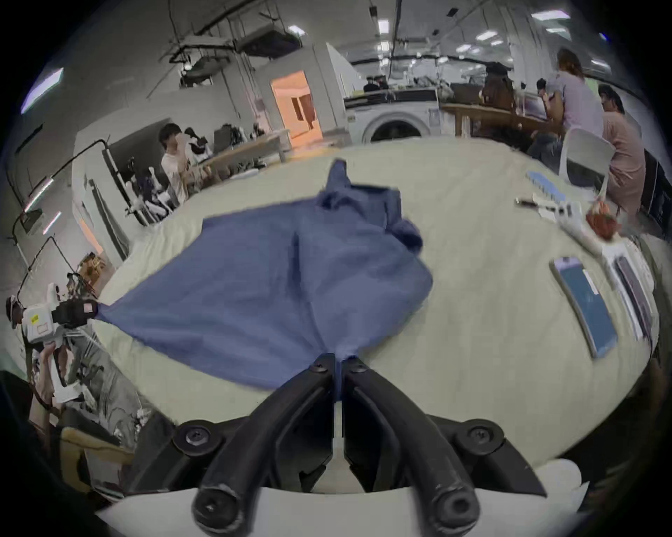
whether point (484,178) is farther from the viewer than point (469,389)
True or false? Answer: true
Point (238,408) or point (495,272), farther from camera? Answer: point (495,272)
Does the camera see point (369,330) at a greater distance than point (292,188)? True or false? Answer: false
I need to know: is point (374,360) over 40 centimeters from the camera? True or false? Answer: false
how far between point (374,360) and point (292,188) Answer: around 52.2 centimeters
